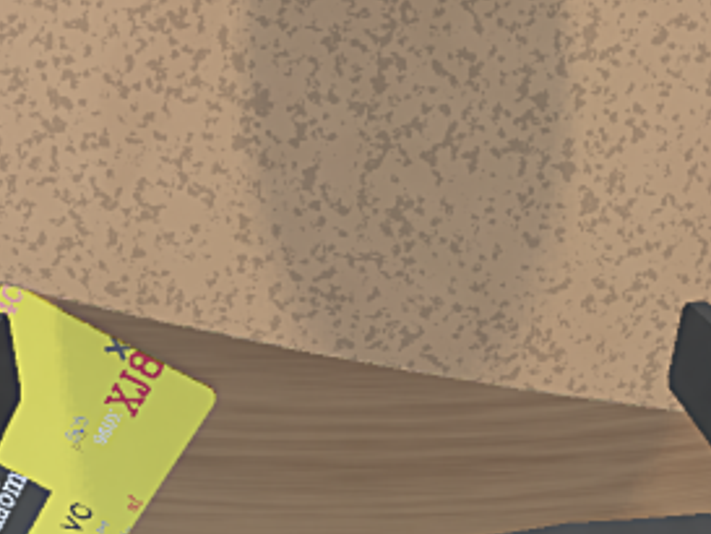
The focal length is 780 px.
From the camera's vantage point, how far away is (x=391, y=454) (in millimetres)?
181

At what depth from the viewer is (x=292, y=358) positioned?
0.169 meters

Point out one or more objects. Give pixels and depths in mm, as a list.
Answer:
- box (420,53): 99 mm
- card (76,449): 173 mm

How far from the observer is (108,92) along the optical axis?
0.320ft

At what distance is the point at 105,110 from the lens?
9.8 centimetres

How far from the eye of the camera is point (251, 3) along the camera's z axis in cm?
9.5

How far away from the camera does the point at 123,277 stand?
0.108m

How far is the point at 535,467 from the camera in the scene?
0.613ft

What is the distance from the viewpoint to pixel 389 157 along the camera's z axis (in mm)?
104
